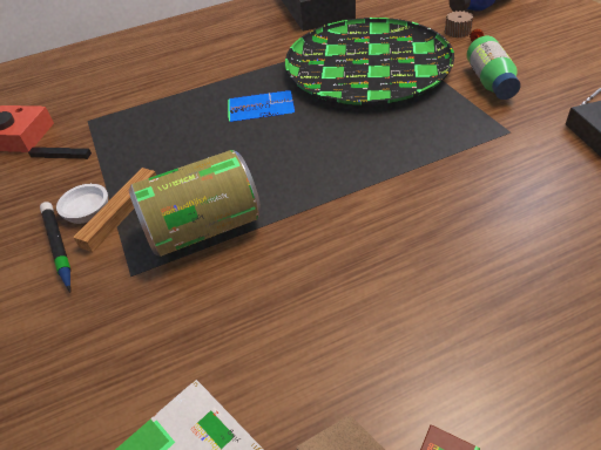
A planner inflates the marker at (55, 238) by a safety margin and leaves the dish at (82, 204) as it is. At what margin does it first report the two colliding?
6 mm
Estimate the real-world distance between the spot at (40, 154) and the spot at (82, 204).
126 mm
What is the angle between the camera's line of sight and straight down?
44°
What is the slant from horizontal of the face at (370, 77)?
0°
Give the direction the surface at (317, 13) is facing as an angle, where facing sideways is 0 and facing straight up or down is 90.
0°
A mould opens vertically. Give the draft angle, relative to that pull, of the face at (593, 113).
90°
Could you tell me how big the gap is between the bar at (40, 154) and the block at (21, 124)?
7 mm
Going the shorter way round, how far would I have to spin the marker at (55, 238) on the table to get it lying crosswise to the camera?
61°
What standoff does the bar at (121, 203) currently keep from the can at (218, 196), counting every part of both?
32 mm
